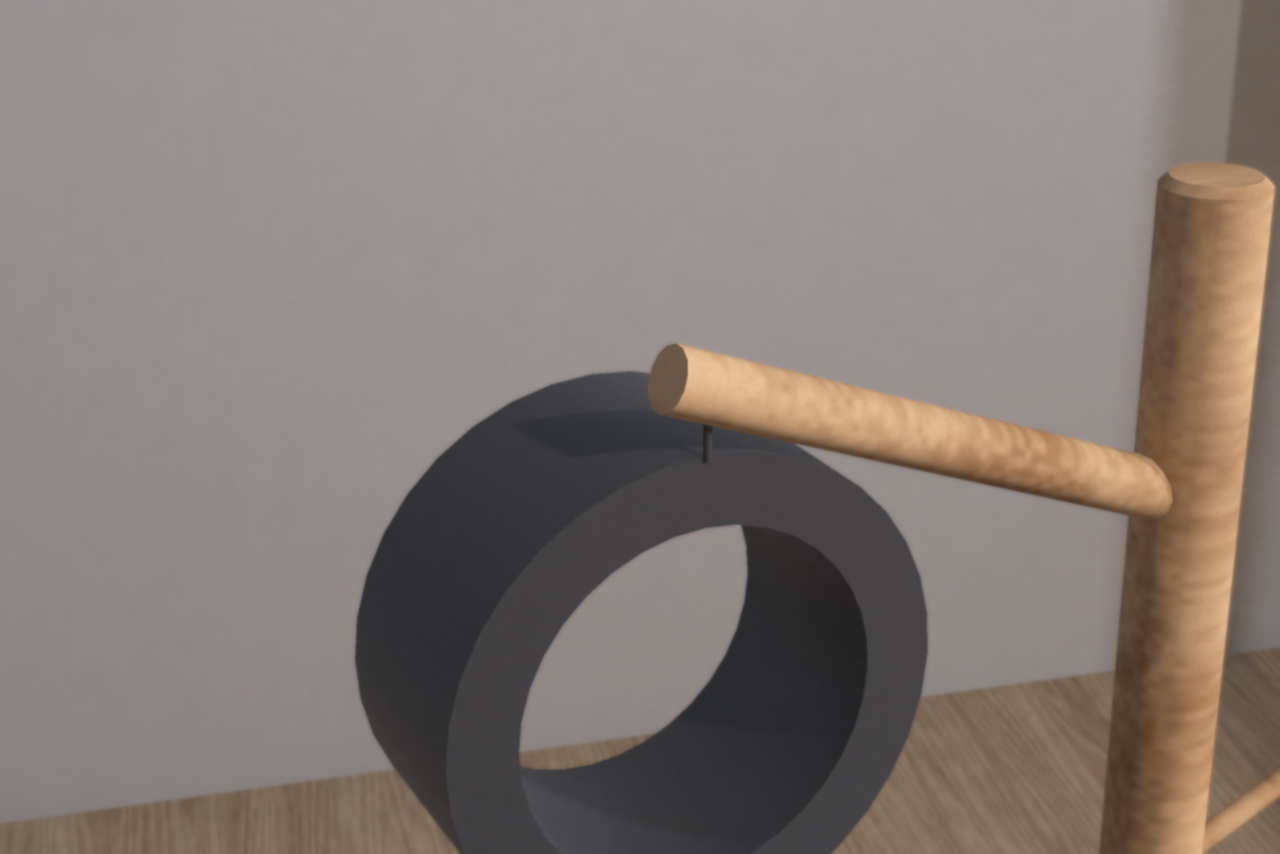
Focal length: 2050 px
What's the camera depth reading for the spot at <1278, 354>? Answer: approx. 291 cm
Find which of the spot at <401, 835> and the spot at <1201, 202> lies farther from the camera. Answer: the spot at <401, 835>
What depth would a depth sensor at the camera report for the spot at <1014, 104>? Answer: approx. 267 cm
please estimate depth for the spot at <1047, 508> Answer: approx. 291 cm
what's the real distance the spot at <401, 835> to the spot at <662, 163> Answer: approx. 93 cm
From the camera's point of view, is the spot at <662, 163> more than 300 cm away? (yes/no) Answer: no
Tell me the distance from the viewpoint to the spot at <637, 739>. Answer: approx. 288 cm
